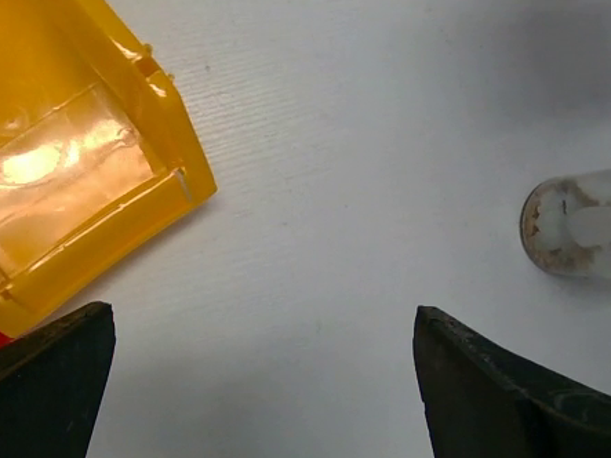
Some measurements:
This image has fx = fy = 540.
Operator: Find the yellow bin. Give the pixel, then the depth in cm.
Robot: (x=31, y=126), 27.1 cm
